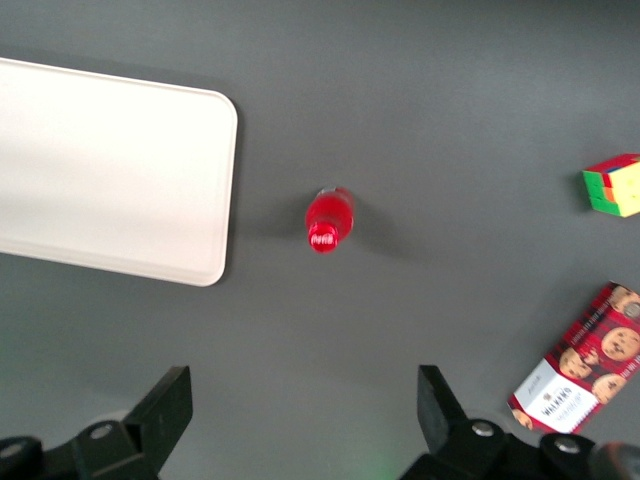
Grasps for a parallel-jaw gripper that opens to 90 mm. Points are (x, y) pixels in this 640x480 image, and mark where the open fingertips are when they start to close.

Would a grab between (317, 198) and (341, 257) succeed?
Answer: Yes

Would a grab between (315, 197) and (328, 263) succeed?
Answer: Yes

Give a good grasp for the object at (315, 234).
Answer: [[300, 218], [351, 230]]

